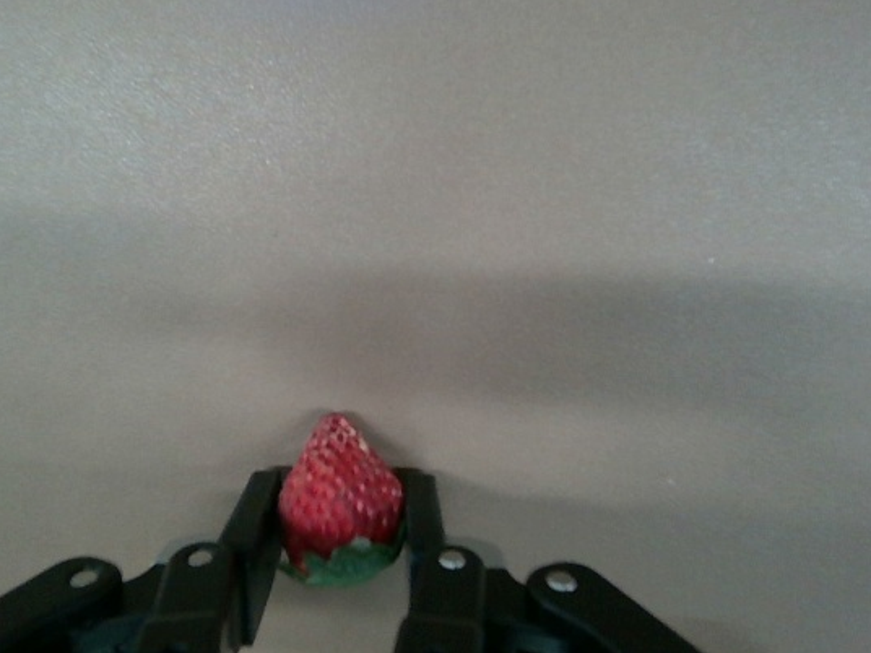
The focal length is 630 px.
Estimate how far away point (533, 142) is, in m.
0.149
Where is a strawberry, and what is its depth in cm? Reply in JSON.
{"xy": [342, 497], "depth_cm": 13.7}
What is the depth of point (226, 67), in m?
0.150
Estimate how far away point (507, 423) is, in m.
0.156
